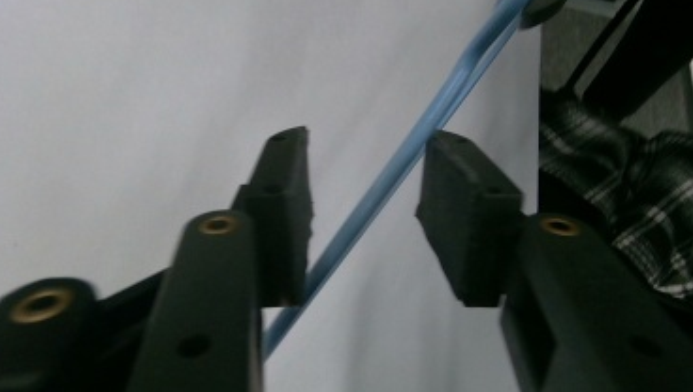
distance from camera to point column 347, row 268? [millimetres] 236 mm
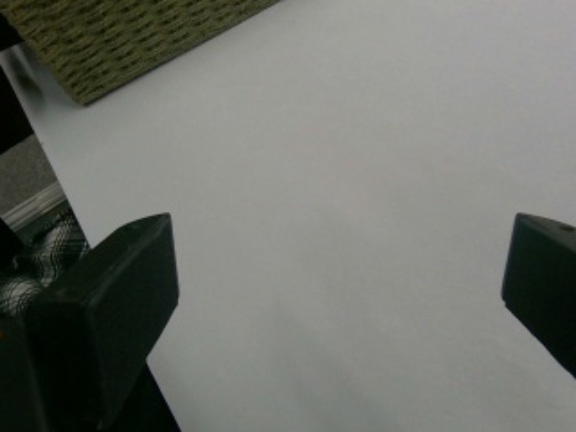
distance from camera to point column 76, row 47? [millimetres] 347 mm
